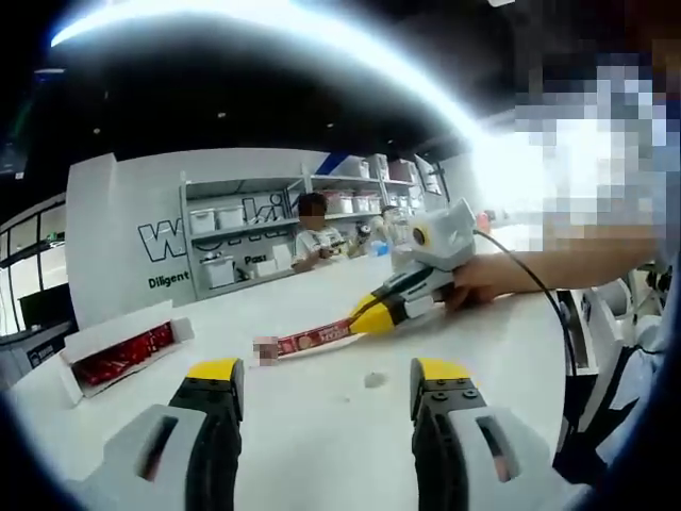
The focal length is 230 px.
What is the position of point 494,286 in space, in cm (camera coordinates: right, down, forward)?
(20.9, 3.7, 24.2)

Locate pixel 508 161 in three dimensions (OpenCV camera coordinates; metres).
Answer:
(3.435, -1.941, 3.195)

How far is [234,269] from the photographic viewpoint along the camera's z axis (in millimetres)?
2146

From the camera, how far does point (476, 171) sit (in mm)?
3802

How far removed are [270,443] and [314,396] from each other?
0.063 meters

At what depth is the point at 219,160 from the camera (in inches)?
97.81

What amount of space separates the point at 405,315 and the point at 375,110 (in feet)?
11.710

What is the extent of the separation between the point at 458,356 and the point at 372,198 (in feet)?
11.791

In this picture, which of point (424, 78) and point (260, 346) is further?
point (424, 78)

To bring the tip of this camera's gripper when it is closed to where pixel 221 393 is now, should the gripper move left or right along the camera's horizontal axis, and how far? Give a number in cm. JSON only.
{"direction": "left", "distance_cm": 4.3}

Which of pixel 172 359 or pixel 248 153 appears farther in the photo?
pixel 248 153

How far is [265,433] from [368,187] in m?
3.909

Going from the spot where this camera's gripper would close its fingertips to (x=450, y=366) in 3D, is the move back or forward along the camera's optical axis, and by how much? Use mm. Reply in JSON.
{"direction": "back", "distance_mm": 37}

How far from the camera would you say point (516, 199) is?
10.590 ft

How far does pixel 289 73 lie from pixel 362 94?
1.094 m

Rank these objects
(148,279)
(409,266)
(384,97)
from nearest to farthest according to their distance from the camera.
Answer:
1. (409,266)
2. (148,279)
3. (384,97)

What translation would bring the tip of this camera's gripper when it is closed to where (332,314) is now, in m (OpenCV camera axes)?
(-0.004, 0.051, 0.277)

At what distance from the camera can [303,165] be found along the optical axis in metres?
2.628

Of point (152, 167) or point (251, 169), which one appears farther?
point (251, 169)

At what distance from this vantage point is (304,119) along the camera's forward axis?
9.215 feet

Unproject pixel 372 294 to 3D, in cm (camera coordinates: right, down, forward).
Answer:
(4.5, 4.4, 27.2)

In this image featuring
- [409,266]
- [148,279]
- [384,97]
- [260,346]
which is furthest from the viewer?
[384,97]

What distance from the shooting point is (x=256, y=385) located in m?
0.194

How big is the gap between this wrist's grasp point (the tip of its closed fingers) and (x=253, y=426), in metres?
0.102

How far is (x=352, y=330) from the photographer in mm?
244

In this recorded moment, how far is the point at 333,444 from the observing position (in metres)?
0.108

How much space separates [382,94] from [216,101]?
219.9 centimetres
